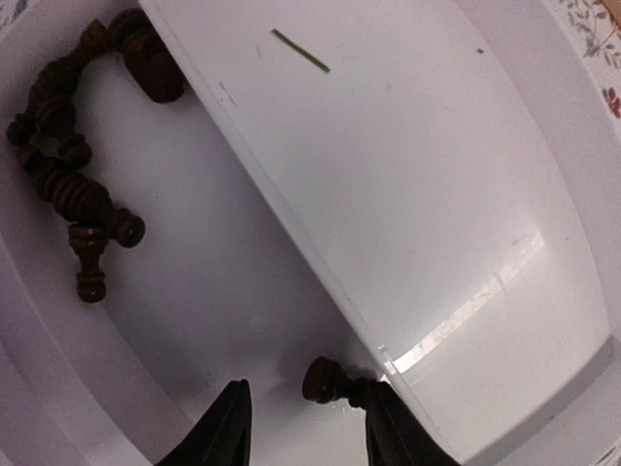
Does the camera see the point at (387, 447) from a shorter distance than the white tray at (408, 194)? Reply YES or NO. YES.
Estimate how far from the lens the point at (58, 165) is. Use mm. 93 millimetres or so.
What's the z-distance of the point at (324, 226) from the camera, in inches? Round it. Depth: 4 inches.
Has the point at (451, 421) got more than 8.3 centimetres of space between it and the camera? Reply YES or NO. YES.
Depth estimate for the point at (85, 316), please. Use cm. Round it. 10 centimetres from the camera.
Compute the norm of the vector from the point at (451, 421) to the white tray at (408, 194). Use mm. The distance is about 94 millimetres.
